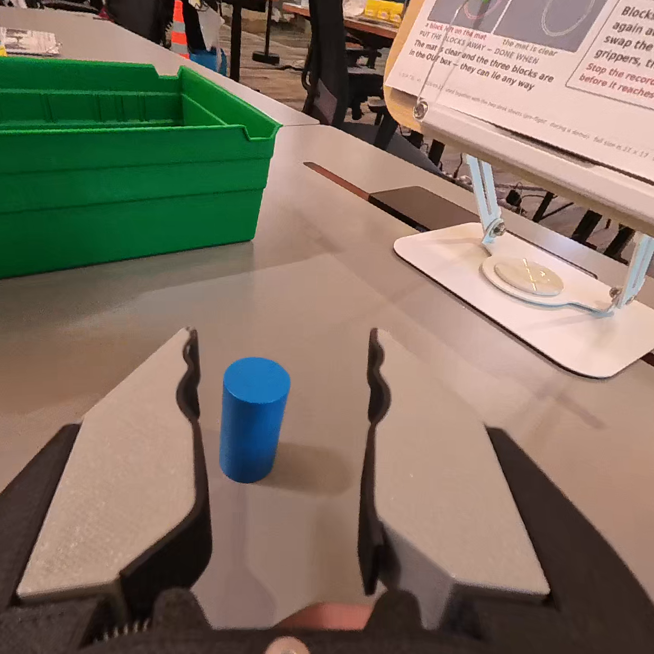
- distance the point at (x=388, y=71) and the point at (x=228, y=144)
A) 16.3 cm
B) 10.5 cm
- A)
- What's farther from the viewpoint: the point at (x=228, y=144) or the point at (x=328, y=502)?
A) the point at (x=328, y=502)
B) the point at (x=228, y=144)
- B)
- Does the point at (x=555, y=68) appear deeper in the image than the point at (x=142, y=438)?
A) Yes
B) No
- A)
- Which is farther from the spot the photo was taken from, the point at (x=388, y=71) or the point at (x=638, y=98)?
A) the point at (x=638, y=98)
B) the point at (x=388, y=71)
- B)
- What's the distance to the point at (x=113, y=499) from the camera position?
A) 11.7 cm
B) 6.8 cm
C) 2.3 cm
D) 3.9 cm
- B)
